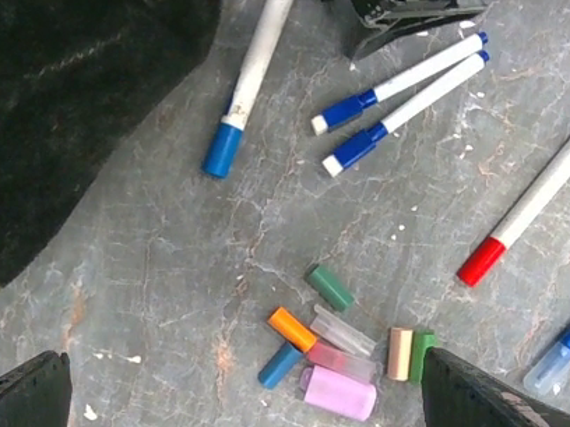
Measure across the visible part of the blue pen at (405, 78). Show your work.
Physical size: about 11.3 cm
Edges: (313, 127), (486, 35)
Size in pixels = sqrt((486 - 313)^2 + (127 - 35)^2) = 196 px
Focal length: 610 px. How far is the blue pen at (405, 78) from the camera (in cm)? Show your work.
Distance = focal length * physical size / size in pixels = 610 * 11.3 / 196 = 35.2 cm
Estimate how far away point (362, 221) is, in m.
0.366
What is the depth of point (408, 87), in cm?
35.9
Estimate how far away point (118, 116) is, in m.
0.280
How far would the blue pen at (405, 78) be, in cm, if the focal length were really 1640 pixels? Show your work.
Distance = focal length * physical size / size in pixels = 1640 * 11.3 / 196 = 94.6 cm
